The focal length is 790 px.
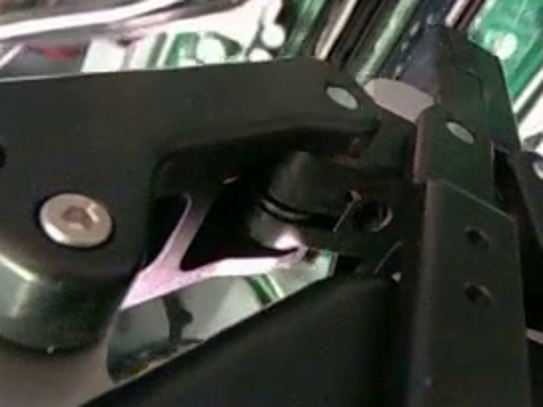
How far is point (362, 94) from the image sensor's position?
0.13 meters

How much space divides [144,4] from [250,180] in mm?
69

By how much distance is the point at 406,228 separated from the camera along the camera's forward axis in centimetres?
9.8

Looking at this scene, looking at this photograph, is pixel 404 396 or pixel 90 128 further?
pixel 90 128

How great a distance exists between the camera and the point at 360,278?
0.09 m

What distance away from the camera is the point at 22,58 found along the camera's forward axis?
25.1 centimetres

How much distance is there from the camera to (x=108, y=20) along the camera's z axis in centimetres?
16.7

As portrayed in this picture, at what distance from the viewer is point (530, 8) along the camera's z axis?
7.64 inches

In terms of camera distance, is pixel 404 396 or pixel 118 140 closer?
pixel 404 396

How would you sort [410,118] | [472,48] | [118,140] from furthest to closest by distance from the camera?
[472,48]
[410,118]
[118,140]

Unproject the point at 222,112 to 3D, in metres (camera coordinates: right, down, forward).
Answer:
(-0.006, -0.012, 0.104)

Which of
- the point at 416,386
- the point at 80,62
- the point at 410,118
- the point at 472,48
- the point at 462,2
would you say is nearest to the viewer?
the point at 416,386

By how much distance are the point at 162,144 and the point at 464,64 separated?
0.08m

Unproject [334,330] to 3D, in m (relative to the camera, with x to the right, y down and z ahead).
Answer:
(0.007, 0.013, 0.082)

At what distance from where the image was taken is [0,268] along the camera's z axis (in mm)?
74

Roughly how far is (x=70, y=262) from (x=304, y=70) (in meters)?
0.06

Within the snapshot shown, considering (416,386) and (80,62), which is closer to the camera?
(416,386)

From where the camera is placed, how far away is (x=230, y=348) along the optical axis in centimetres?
7.6

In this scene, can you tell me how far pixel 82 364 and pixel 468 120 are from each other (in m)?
0.08

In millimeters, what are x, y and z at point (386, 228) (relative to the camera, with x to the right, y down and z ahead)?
(16, 3, 108)

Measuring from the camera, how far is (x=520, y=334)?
0.267 feet

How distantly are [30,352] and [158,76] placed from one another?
0.133 ft

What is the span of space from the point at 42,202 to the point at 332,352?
0.03 meters
